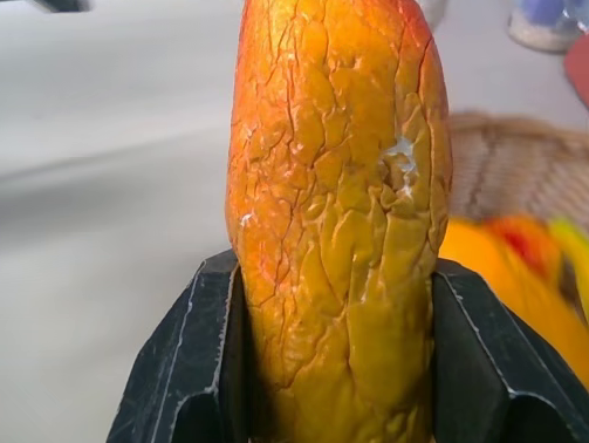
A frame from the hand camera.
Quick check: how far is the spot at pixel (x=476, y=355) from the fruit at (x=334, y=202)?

About 29 millimetres apart.

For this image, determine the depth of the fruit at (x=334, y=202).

Roughly 71 millimetres from the viewpoint.

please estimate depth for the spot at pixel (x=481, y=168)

It's about 277 millimetres away.

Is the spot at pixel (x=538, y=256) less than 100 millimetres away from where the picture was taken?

no

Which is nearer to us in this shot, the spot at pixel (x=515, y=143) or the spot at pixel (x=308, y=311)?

The spot at pixel (x=308, y=311) is closest.

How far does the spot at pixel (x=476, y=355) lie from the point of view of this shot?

Somewhere near 63 millimetres.

